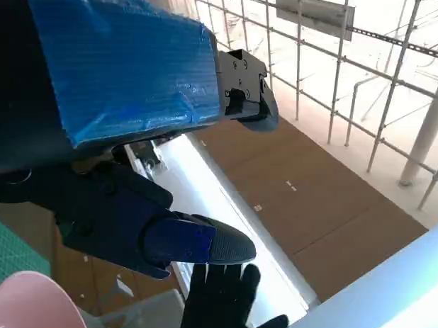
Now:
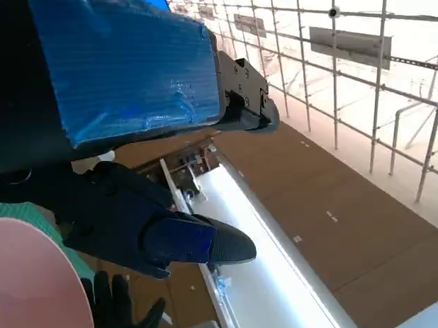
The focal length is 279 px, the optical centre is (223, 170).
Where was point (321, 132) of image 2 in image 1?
[283, 103]
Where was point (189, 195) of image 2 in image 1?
[150, 165]
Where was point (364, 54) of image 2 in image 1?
[328, 23]
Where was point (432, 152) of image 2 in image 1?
[384, 125]
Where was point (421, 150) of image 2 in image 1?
[374, 122]
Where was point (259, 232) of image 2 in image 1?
[220, 201]
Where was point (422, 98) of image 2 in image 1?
[379, 71]
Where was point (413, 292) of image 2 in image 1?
[360, 253]
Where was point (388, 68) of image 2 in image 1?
[349, 39]
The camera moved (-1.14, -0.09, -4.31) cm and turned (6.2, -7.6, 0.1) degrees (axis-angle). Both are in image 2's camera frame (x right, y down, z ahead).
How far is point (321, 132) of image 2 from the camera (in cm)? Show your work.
Match in image 1: (283, 103)
Lens distortion: small
Without the rotation = (283, 103) rotated by (-6.2, 7.6, -0.1) degrees = (321, 132)
Shift in x = 321 − 321 = 0 px, too small to triangulate
Estimated depth ≈ 351.8 cm
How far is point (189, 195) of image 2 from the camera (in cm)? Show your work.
Match in image 1: (150, 165)
Lens distortion: small
Without the rotation = (150, 165) rotated by (-6.2, 7.6, -0.1) degrees = (188, 195)
Shift in x = 188 − 189 = -1 px, too small to triangulate
Estimated depth ≈ 330.6 cm
